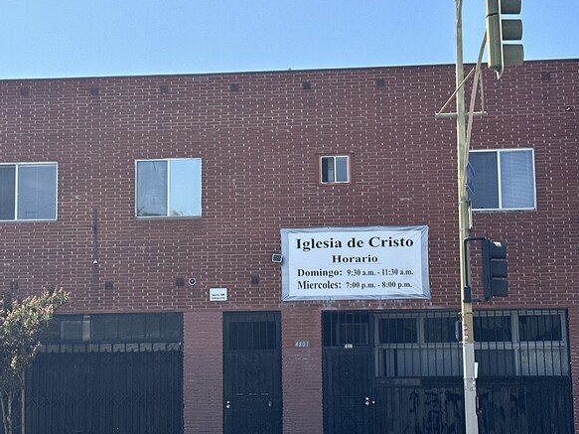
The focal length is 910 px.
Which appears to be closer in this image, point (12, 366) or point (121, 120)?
point (12, 366)

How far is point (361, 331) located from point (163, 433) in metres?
4.37

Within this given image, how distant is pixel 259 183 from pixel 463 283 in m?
5.05

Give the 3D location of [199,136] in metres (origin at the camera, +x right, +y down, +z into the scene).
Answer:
(-1.83, -1.63, 18.39)

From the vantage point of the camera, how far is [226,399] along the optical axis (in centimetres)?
1765

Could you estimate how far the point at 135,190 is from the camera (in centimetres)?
1832

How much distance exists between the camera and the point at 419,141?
1813 cm

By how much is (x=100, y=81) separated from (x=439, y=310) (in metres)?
8.22

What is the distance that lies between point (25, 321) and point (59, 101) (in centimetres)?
520

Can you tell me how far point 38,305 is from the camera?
15776 millimetres

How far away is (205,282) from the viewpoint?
58.9ft

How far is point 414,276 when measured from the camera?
1767cm

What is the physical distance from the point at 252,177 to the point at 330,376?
167 inches

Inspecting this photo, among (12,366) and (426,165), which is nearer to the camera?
(12,366)

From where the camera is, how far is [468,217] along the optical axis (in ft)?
49.8

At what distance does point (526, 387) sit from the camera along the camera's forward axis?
17.5 m

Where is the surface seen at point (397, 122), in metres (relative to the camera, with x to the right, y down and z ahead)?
(2.15, -1.87, 18.18)

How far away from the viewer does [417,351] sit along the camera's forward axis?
17864 mm

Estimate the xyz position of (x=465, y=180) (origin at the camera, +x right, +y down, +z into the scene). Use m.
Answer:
(2.84, -0.59, 14.84)

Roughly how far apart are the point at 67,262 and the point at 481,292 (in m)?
8.21
